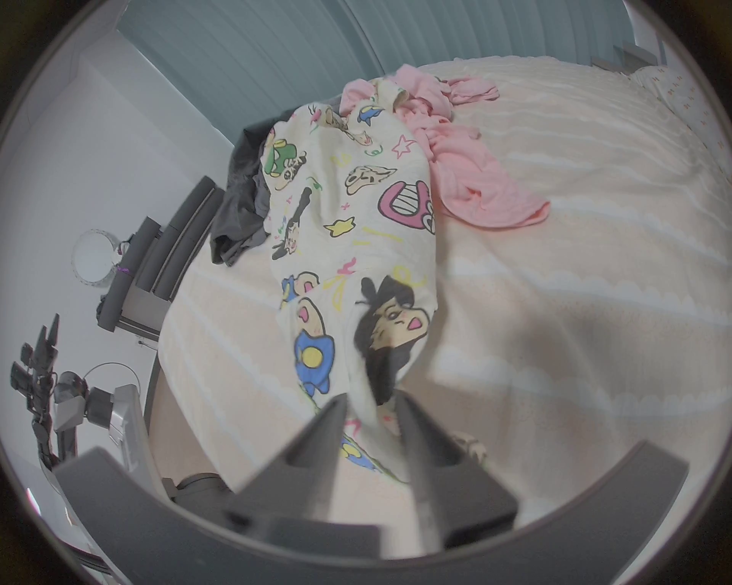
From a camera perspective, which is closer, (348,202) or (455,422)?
(455,422)

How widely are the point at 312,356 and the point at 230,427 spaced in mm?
182

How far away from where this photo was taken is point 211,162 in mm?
1398

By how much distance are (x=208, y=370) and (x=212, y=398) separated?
0.150 feet

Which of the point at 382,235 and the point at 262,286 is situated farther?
the point at 262,286

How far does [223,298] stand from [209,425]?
0.639 ft

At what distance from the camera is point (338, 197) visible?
5.44 inches

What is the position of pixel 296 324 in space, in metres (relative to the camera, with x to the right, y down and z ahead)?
(-0.039, 0.018, 0.108)

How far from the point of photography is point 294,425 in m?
0.140

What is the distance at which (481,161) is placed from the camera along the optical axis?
15.6 centimetres

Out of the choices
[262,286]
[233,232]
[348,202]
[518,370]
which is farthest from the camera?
[233,232]

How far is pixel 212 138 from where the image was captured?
4.303 feet

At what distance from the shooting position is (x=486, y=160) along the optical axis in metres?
0.155

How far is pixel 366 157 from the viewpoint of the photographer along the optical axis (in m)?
0.155

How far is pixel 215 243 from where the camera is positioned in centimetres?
28.3

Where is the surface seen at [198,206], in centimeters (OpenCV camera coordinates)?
(-158.0, -81.5, 141.9)

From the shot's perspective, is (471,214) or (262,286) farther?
(262,286)

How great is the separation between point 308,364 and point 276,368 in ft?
0.325

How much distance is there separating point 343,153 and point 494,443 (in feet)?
0.798

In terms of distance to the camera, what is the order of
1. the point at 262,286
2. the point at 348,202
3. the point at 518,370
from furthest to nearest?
1. the point at 262,286
2. the point at 348,202
3. the point at 518,370

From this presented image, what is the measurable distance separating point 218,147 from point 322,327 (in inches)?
96.26

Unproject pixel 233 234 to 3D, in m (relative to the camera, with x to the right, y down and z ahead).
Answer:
(-0.219, -0.096, 0.281)

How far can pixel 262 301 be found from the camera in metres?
0.228
